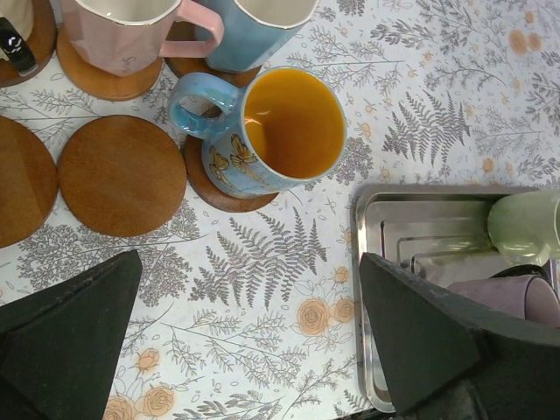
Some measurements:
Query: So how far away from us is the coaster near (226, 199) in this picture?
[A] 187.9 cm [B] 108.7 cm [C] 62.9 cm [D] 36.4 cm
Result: D
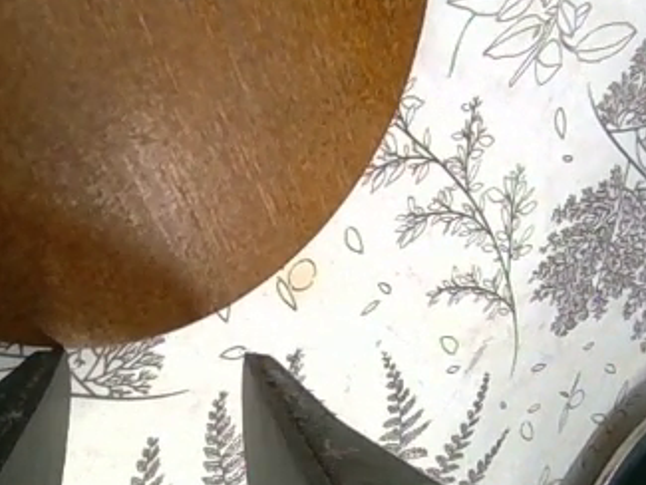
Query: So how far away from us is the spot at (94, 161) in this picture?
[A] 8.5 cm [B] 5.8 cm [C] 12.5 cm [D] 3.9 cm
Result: C
